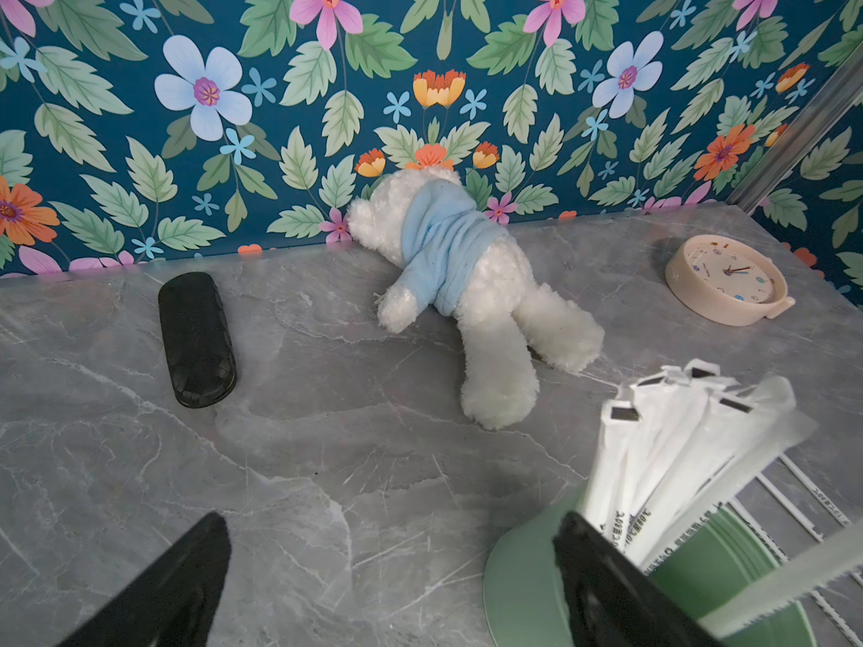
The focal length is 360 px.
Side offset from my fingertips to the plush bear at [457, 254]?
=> right by 5.9cm
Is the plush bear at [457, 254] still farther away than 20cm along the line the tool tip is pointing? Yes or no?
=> yes
